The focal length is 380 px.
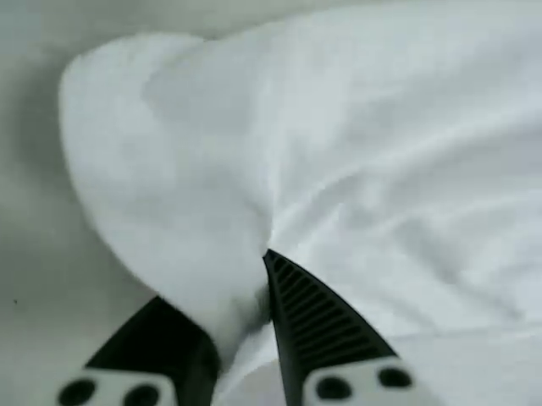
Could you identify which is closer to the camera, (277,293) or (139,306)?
(277,293)

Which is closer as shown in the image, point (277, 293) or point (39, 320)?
point (277, 293)

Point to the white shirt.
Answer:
[340,153]

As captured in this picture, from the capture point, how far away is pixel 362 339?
10.0 centimetres

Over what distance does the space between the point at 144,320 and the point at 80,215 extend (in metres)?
0.05

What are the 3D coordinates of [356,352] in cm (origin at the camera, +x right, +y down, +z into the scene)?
(2.1, 3.7, 9.5)

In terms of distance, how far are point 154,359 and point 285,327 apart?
35 mm

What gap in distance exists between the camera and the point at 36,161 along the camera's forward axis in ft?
0.38

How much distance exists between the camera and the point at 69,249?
0.444ft

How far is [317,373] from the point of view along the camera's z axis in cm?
8.6

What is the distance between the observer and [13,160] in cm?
11.4

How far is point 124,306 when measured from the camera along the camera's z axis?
0.15m

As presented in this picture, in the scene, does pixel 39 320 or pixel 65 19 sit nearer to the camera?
pixel 65 19

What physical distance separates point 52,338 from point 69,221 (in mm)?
66

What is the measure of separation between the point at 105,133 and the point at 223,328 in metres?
0.07

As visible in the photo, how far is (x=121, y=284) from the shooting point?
5.81 inches

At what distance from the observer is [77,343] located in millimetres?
165

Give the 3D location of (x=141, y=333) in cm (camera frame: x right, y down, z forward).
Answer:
(-3.4, 3.5, 10.2)
